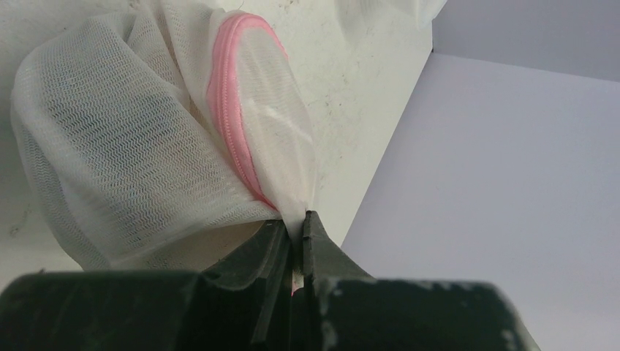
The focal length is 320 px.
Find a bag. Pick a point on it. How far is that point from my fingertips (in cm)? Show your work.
Where the fingertips would meet: pixel (297, 215), depth ~ 14.9 cm
Bag: pixel (162, 127), depth ~ 11.8 cm
Forward = object depth - fingertip depth = 11.8 - 14.9 = -3.1 cm
Right of the fingertips ~ -5.0 cm
Down from the fingertips ~ -3.6 cm
Straight-line distance = sqrt(forward**2 + right**2 + down**2) = sqrt((-3.1)**2 + (-5.0)**2 + (-3.6)**2) = 6.9 cm
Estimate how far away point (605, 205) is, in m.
0.629
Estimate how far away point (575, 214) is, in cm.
64.1
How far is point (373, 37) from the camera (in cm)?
52.2
